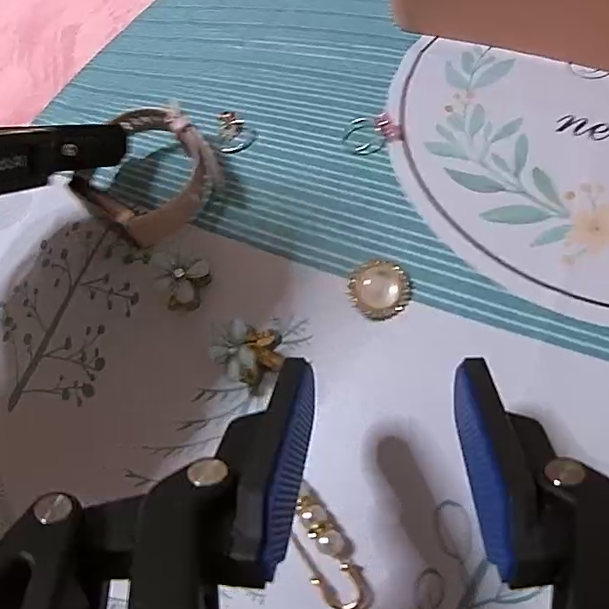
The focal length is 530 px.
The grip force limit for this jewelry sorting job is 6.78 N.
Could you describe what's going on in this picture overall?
A black gripper with two blue-lined fingers is open above a surface printed with leaves and teal stripes. Small pieces of jewelry are scattered about, including a round gold piece with a pearly center, flower-shaped pieces, two rings and a safety-pin-shaped piece with pearls. A looped band lies at the left, and part of a tan object shows at the top right.
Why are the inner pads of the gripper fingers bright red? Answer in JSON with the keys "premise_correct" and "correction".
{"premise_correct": false, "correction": "The inner pads of the gripper fingers are blue, not red."}
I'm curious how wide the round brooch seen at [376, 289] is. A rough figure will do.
0.02 metres
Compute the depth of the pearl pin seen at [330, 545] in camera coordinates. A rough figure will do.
0.13 metres
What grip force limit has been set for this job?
The grip force limit is 6.78 N.
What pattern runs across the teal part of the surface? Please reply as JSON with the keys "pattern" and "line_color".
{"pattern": "thin stripes", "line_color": "white"}
